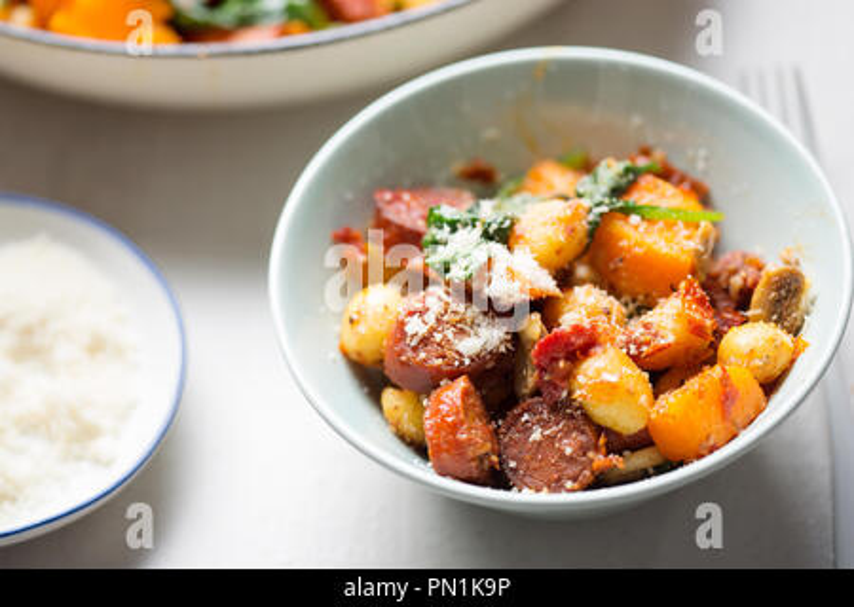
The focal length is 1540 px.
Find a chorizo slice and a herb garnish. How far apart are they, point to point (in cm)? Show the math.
Chorizo slice: pixel (445, 342), depth ~ 42.3 cm
Herb garnish: pixel (617, 184), depth ~ 45.5 cm
Difference in the image plane ~ 6.9 cm
Depth difference = 45.5 - 42.3 = 3.2 cm
Straight-line distance = sqrt(difference in the image plane**2 + depth difference**2) = sqrt(6.9**2 + 3.2**2) = 7.6 cm
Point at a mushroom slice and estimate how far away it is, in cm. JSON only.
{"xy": [780, 298], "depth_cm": 43.5}
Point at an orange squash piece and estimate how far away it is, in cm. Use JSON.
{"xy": [649, 243], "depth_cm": 43.8}
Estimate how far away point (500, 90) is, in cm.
48.4
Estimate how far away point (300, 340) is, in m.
0.447
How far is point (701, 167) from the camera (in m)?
0.472
